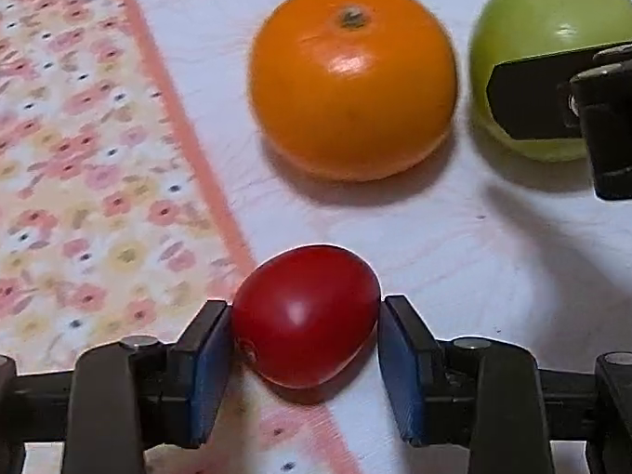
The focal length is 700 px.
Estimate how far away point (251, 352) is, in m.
0.147
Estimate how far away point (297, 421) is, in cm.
15.7
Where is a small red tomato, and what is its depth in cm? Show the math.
Pixel: (308, 316)
Edges: (246, 363), (369, 266)
Size in pixels = √((369 - 246)² + (363 - 266)²) = 157 px
Actual size ≈ 3.4 cm
Depth = focal length × actual size / size in pixels = 700 × 3.4 / 157 = 15.2 cm
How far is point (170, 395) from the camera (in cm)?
10.5
